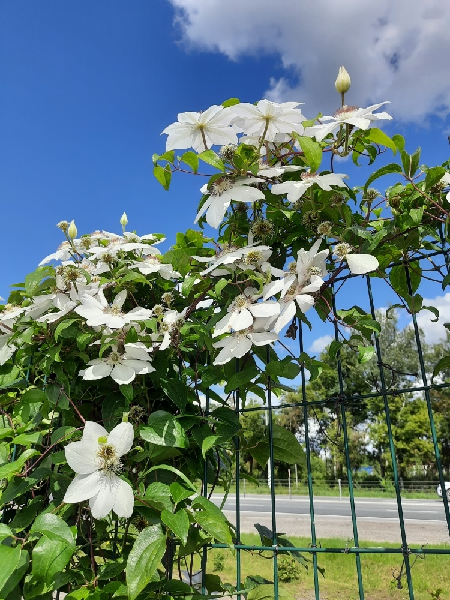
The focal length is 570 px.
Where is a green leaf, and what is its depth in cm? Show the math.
Position in the image: (280, 447)
Opposite edges: (248, 448), (302, 449)
Apparent size = √((302 − 248)² + (449 − 448)²) = 54 px
Real size ≈ 8.9 cm
Distance from the camera = focal length × real size / apparent size = 570 × 8.9 / 54 = 93.9 cm
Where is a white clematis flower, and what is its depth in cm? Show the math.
Position in the image: (100, 470)
Opposite edges: (96, 423), (102, 518)
Apparent size = √((102 − 96)² + (518 − 423)²) = 95 px
Real size ≈ 12.9 cm
Distance from the camera = focal length × real size / apparent size = 570 × 12.9 / 95 = 77.4 cm
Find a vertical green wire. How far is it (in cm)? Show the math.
Position in the image: (205, 495)
Opposite edges: (203, 593), (207, 389)
Apparent size = √((207 − 203)² + (593 − 389)²) = 204 px
Real size ≈ 31.9 cm
Distance from the camera = focal length × real size / apparent size = 570 × 31.9 / 204 = 89.1 cm
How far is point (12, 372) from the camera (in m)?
1.141
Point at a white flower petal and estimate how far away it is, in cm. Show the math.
Position in the image: (123, 500)
Opposite edges: (123, 516), (124, 481)
Apparent size = √((124 − 123)² + (516 − 481)²) = 35 px
Real size ≈ 4.7 cm
Distance from the camera = focal length × real size / apparent size = 570 × 4.7 / 35 = 76.5 cm
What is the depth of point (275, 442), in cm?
93.9
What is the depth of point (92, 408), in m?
1.000
